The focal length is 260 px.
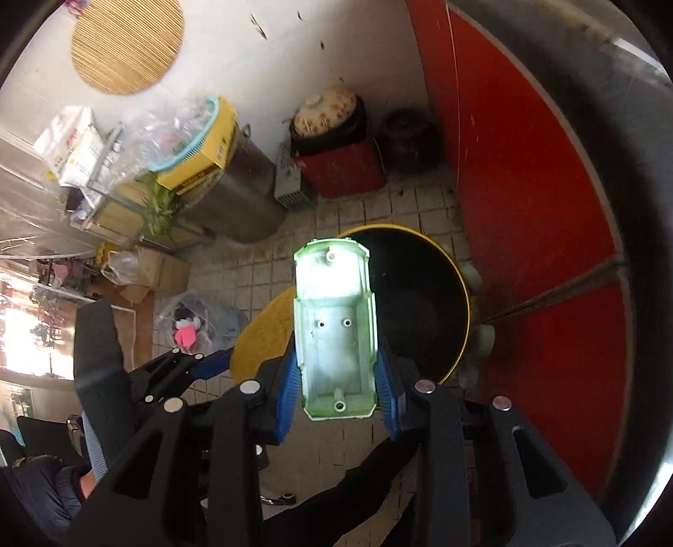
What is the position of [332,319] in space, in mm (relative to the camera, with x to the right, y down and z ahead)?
(-2, 19, 111)

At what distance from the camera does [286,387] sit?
0.267 ft

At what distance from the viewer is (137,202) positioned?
2.523 ft

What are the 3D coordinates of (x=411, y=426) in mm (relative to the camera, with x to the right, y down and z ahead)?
(21, 44, 64)

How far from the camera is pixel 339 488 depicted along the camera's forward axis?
1.619ft

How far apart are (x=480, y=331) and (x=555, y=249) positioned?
180mm

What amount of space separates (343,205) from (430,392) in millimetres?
974

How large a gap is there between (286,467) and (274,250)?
912 mm

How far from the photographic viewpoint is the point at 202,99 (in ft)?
2.022

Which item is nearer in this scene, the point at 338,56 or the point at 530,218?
the point at 530,218

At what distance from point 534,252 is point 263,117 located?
99.8cm

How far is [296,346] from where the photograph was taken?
0.100 metres

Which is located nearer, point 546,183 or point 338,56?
point 546,183

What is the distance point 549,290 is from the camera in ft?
0.661

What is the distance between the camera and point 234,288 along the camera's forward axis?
1.108m

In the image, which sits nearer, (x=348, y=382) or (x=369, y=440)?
(x=348, y=382)

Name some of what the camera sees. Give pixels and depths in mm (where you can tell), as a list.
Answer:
- clear bag [198, 320]
- round bin [442, 295]
- pale green plastic shell [335, 328]: 110 mm
- metal pot [236, 202]: 855 mm
- red box [345, 168]: 827 mm
- dark jar [410, 139]: 736 mm

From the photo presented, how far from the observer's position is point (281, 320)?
0.653 feet
